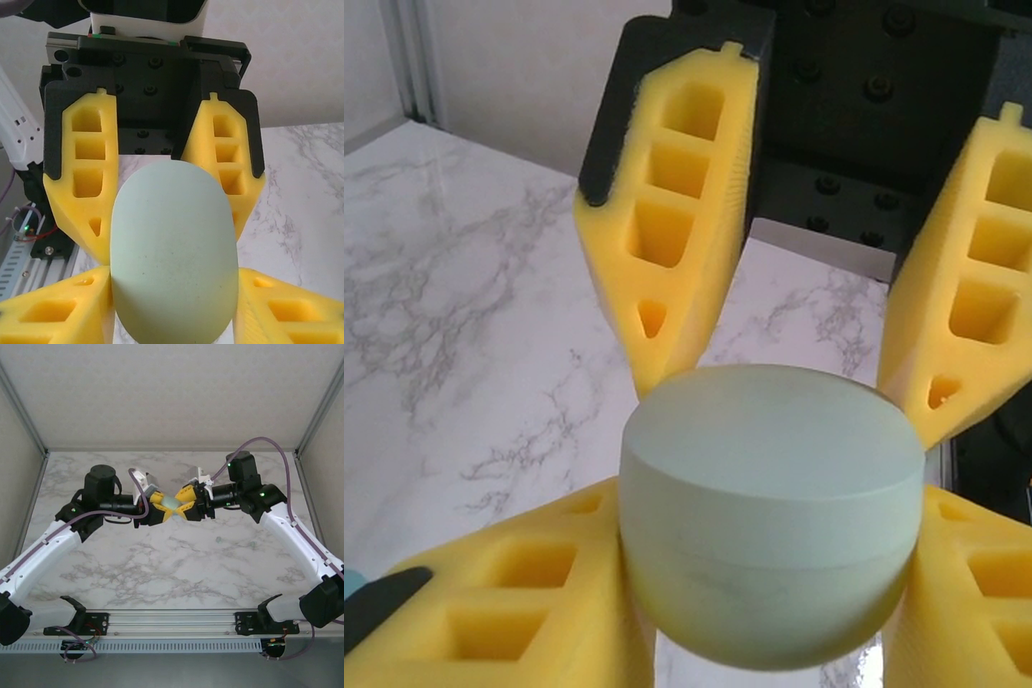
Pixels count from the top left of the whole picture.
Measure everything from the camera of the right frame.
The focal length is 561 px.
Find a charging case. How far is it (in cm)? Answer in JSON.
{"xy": [768, 573], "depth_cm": 5.8}
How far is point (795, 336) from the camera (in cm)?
60.0
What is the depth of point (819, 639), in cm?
6.1
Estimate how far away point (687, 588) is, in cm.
6.0
